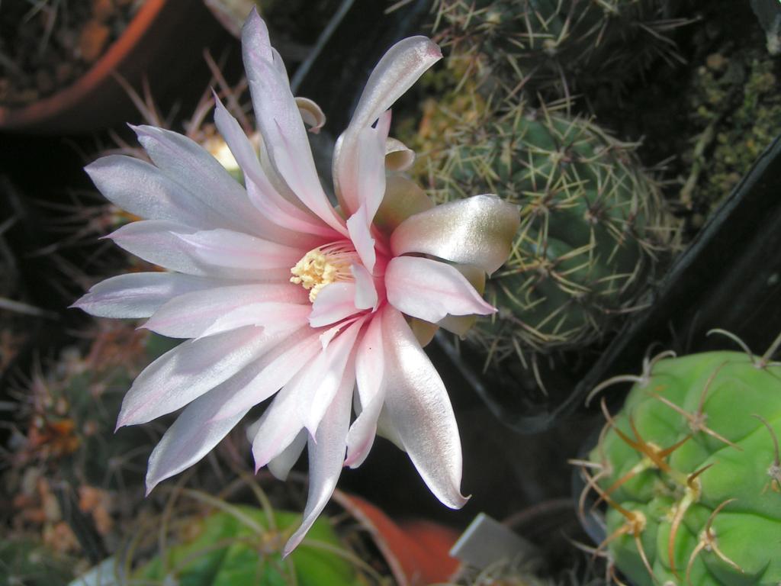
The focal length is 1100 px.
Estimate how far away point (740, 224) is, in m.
0.159
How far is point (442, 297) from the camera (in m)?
0.123
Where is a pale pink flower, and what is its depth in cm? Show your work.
Location: (299, 285)
Edges: (249, 20), (326, 500)
Apparent span = sqrt((326 - 249)^2 + (500 - 20)^2) = 486 px
Actual span: about 6.0 cm
Depth = focal length * actual span / apparent span = 1100 * 6.0 / 486 = 13.6 cm
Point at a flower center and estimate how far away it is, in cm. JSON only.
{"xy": [324, 267], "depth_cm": 14.1}
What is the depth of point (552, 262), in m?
0.156
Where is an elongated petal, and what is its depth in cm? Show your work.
Location: (282, 123)
Edges: (248, 18), (343, 233)
Apparent span = sqrt((343 - 248)^2 + (233 - 18)^2) = 235 px
Actual span: about 2.8 cm
Depth = focal length * actual span / apparent span = 1100 * 2.8 / 235 = 13.1 cm
